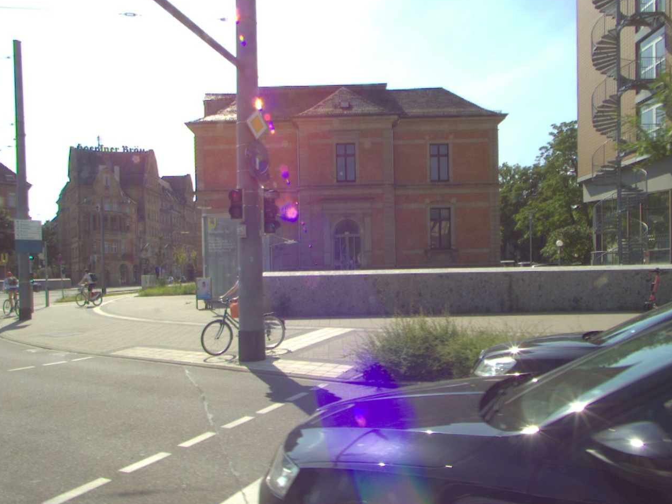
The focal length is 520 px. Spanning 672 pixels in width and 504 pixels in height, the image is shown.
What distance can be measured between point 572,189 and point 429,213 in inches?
1261

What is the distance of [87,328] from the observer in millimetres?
15885

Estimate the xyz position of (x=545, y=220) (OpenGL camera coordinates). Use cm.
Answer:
(2582, 367, -6552)

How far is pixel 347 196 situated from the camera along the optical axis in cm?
3379

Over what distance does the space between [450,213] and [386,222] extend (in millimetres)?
4445

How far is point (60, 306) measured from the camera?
26060 mm

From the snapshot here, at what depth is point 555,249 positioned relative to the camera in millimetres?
42085

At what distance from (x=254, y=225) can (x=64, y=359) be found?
15.8 ft

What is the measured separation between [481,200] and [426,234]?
414cm

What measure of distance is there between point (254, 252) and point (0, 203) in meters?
85.0

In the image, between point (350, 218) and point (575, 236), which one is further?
point (575, 236)

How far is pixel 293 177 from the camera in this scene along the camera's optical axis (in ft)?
113

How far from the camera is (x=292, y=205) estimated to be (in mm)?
34500

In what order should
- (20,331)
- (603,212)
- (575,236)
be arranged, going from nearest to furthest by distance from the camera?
(20,331), (603,212), (575,236)

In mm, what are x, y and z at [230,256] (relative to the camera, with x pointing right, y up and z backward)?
(-5181, -226, -25412)

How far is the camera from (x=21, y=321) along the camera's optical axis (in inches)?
741

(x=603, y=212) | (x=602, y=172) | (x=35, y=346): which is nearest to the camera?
(x=35, y=346)

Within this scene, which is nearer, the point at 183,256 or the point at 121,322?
the point at 121,322

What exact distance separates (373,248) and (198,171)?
493 inches

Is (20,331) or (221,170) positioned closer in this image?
(20,331)

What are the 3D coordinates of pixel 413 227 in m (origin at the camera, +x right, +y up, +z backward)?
(5.04, 1.51, -34.52)

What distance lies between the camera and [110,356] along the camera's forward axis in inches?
434

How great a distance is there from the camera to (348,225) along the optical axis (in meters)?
39.9
